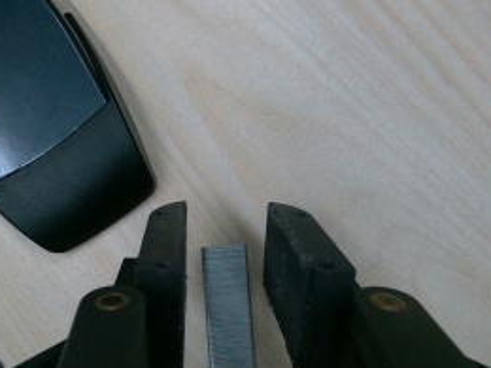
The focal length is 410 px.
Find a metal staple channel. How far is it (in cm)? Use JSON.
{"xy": [229, 327], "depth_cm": 11.1}
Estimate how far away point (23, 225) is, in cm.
11.7
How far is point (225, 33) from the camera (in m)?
0.127
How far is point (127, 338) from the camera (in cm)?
6.0
